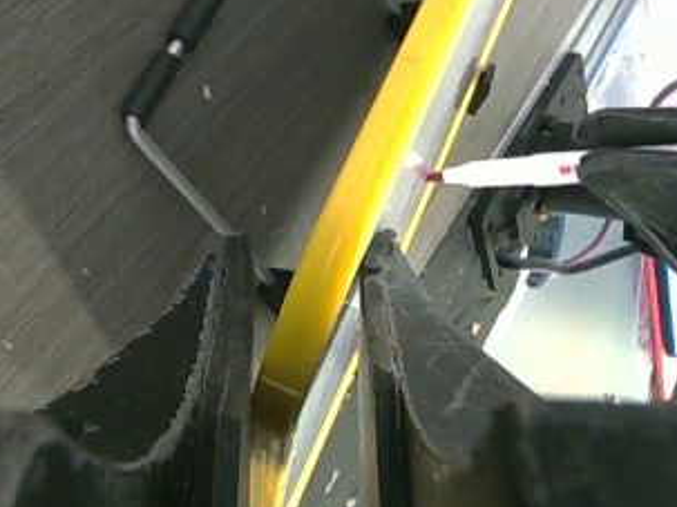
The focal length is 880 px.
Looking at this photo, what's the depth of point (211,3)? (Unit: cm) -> Point (211,3) sits about 30.5 cm away.
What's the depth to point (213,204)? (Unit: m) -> Approximately 0.334 m.
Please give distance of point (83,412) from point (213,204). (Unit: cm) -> Looks like 25.8 cm.
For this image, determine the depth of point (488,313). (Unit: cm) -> I'd say 59.0 cm.
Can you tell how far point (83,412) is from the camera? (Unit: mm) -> Maybe 79 mm.
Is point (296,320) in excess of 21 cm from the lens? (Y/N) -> N.
